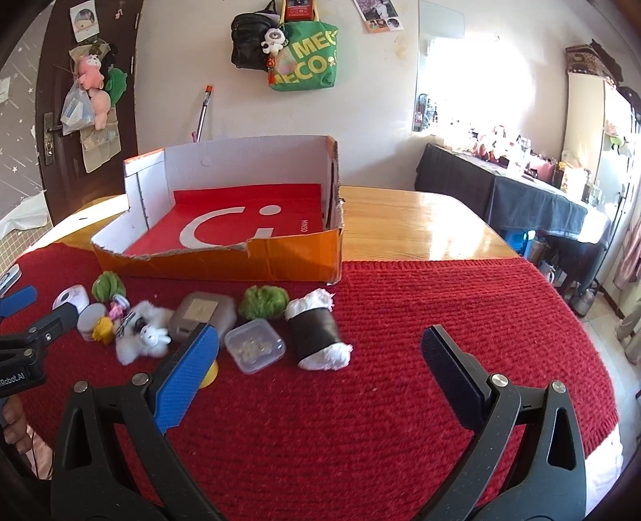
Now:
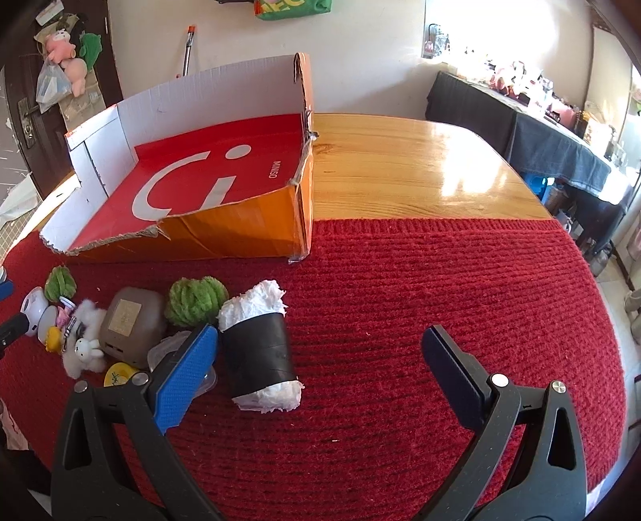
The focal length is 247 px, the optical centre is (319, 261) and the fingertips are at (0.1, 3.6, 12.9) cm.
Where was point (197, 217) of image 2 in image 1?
[278, 241]
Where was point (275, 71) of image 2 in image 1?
[306, 148]
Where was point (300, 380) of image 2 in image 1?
[349, 345]
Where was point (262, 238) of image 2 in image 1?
[314, 263]
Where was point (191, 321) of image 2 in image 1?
[262, 314]
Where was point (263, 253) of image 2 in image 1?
[307, 278]
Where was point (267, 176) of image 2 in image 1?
[299, 230]
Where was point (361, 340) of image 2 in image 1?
[383, 329]
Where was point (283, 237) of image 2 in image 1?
[327, 264]
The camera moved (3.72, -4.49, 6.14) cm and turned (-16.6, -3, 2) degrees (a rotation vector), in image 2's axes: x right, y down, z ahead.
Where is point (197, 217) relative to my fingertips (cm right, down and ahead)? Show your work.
Same point in image 1: (278, 241)
Lens distortion: too large to triangulate
Estimated depth ≈ 11.6 cm
Right of the camera ≈ -6.3 cm
Down from the camera ≈ -2.3 cm
Offset = (right, down, depth) - fingertips = (-6.3, -2.3, 11.6) - (0.1, 3.6, 12.9) = (-6.4, -5.9, -1.3) cm
Between the fingers? no
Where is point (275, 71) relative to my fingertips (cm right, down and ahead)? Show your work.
Same point in image 1: (306, 148)
Lens distortion: too large to triangulate
Estimated depth ≈ 20.6 cm
Right of the camera ≈ -4.8 cm
Down from the camera ≈ -20.7 cm
Offset = (right, down, depth) - fingertips = (-4.8, -20.7, 20.6) - (0.1, 3.6, 12.9) = (-4.9, -24.3, 7.7) cm
Between the fingers? no
